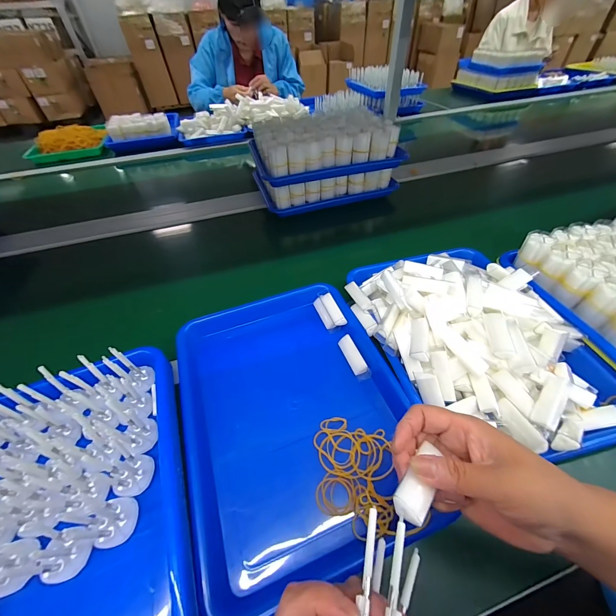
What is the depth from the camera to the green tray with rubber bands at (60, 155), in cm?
103.2
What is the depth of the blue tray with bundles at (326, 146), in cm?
64.7
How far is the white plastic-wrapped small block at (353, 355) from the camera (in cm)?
38.6
